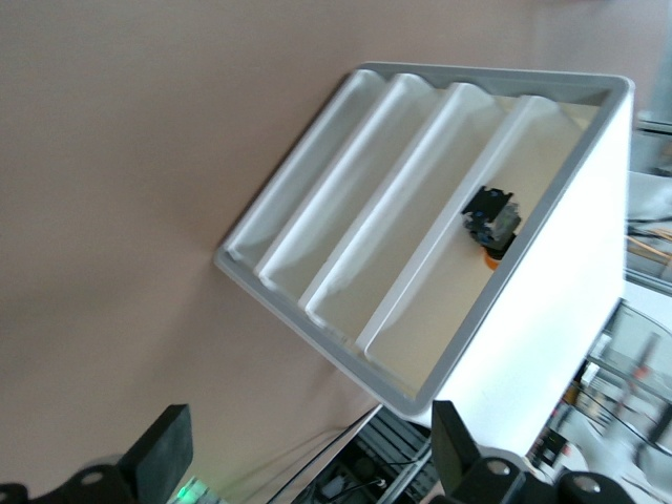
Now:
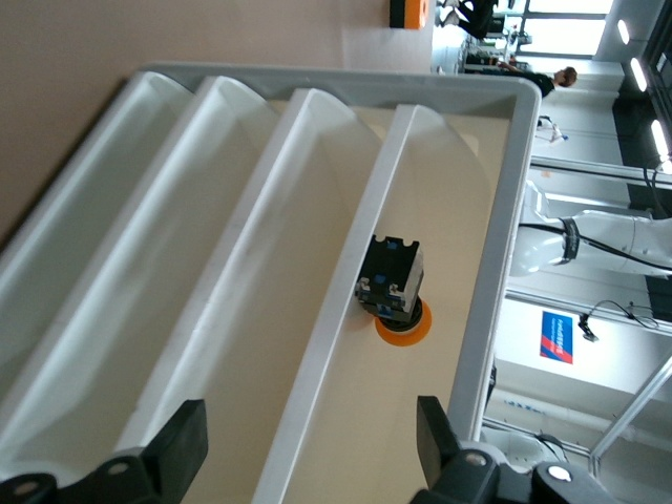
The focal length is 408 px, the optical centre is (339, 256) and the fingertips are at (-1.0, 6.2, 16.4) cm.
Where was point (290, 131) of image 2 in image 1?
[441, 113]
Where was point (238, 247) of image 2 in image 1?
[395, 184]
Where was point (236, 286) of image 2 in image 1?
[392, 209]
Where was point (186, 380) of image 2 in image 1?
[353, 257]
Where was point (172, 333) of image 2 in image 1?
[349, 228]
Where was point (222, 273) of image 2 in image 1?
[381, 198]
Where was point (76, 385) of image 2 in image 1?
[296, 253]
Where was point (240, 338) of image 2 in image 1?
[388, 243]
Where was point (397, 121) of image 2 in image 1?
[518, 107]
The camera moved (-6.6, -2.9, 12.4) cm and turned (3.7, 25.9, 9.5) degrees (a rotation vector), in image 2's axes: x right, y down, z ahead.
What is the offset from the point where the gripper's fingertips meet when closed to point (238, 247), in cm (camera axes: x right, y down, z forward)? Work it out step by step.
Same point in image 1: (395, 184)
Lens distortion: small
With the camera's turn undone = (395, 184) rotated by (-3.7, -25.9, -9.5) degrees = (196, 216)
Parallax in x = 196 - 238 = -42 px
Pixels from centre = 196 - 339 = -143 px
Depth = (focal length * move right - pixels from centre * move ahead) / parallax = (408 * (-6.6) - (-143) * 12.4) / (-42) = (-2692.8 - (-1773.2)) / (-42) = -919.6 / (-42) = 21.9 cm
Right of the camera = (x - centre x) * depth / focal length = (238 - 339) * 21.9 / 408 = -5.4 cm
Down from the camera = (y - centre y) * depth / focal length = (247 - 256) * 21.9 / 408 = -0.5 cm
From the fingertips = (right, down, depth) - fingertips = (-5.4, -0.5, 21.9) - (-1.0, 6.2, 16.4) = (-4.4, -6.7, 5.5) cm
Between the fingers? no
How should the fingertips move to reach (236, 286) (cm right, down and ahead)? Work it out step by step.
Same point in image 1: (392, 209)
Lens distortion: small
With the camera's turn undone = (392, 209) rotated by (-3.7, -25.9, -9.5) degrees = (197, 242)
Parallax in y = 242 - 286 = -44 px
Pixels from centre = 242 - 256 = -14 px
Depth = (focal length * move down - pixels from centre * move ahead) / parallax = (408 * (-2.9) - (-14) * 12.4) / (-44) = (-1183.2 - (-173.6)) / (-44) = -1009.6 / (-44) = 22.9 cm
Right of the camera = (x - centre x) * depth / focal length = (236 - 339) * 22.9 / 408 = -5.8 cm
Down from the camera = (y - centre y) * depth / focal length = (286 - 256) * 22.9 / 408 = 1.7 cm
From the fingertips = (right, down, depth) - fingertips = (-5.8, 1.7, 22.9) - (-1.0, 6.2, 16.4) = (-4.8, -4.5, 6.5) cm
Between the fingers? no
